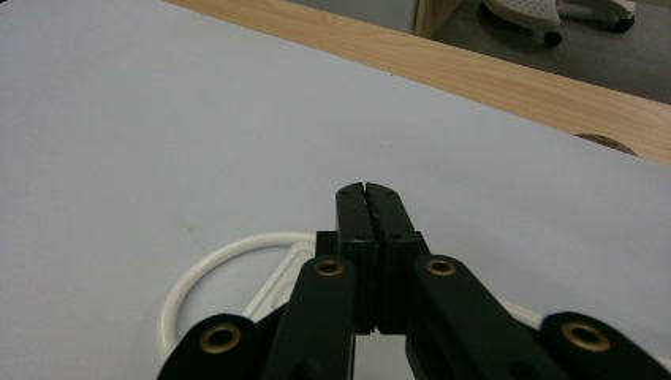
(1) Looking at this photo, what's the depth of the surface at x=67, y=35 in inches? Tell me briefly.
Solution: 12.1 in, roughly.
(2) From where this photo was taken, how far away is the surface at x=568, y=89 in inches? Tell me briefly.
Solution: About 10.7 in.
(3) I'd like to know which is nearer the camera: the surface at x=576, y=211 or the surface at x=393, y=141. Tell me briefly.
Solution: Going with the surface at x=576, y=211.
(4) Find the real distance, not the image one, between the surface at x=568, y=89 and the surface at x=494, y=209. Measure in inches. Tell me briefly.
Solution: Around 6.6 in, point to point.
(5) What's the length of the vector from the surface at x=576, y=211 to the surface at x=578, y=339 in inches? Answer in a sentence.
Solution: I get 5.9 in.
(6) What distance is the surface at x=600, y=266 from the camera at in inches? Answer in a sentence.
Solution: The camera is 6.2 in from the surface at x=600, y=266.
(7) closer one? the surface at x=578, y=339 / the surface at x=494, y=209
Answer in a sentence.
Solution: The closer one is the surface at x=578, y=339.
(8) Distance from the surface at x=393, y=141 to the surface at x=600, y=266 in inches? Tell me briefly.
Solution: Somewhere around 4.7 in.
